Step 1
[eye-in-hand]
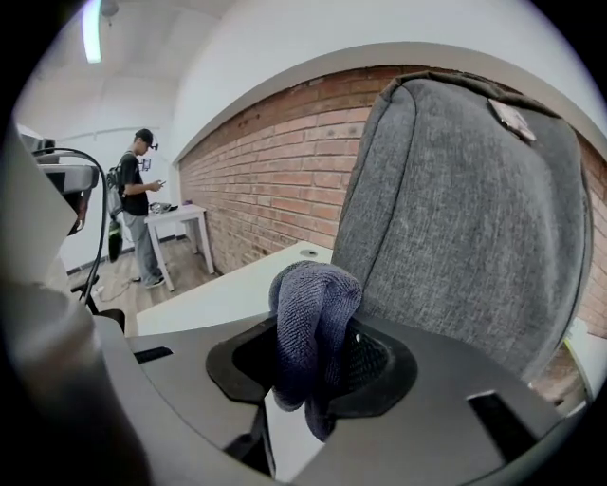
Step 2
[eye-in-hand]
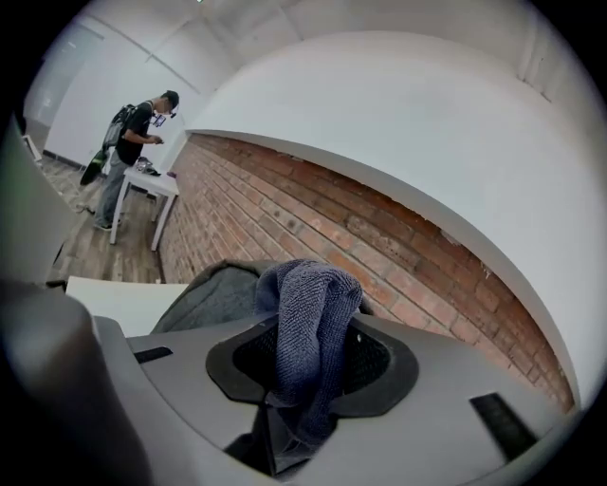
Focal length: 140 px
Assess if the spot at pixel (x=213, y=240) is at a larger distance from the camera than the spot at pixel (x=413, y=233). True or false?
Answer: True
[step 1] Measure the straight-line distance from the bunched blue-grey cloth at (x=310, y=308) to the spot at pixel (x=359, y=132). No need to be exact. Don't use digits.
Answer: Twenty-one inches
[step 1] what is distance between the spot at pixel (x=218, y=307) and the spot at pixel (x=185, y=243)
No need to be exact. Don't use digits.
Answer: One hundred twelve inches
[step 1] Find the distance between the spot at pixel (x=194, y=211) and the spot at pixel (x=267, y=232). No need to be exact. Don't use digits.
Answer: Forty-two inches
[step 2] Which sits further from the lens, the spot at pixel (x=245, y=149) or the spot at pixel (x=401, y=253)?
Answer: The spot at pixel (x=245, y=149)
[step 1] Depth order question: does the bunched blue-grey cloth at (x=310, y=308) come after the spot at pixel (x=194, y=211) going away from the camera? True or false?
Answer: False
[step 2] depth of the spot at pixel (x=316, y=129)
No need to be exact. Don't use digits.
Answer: Fourteen inches
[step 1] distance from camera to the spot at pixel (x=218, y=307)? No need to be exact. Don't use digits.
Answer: Ten inches
